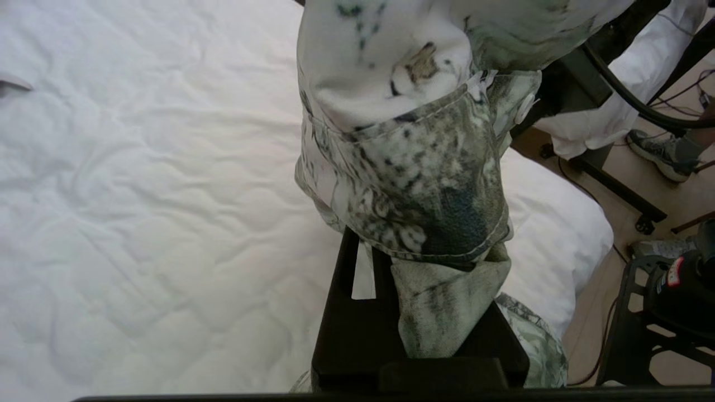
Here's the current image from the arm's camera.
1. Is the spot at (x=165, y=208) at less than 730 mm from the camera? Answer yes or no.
yes
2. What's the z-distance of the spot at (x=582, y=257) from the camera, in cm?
55.7 cm
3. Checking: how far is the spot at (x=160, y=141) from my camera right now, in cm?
54.5 cm
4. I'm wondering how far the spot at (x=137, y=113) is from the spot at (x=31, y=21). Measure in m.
0.294 m
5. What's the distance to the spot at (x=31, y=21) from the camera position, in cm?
63.2 cm
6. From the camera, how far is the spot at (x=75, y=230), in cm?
46.3 cm
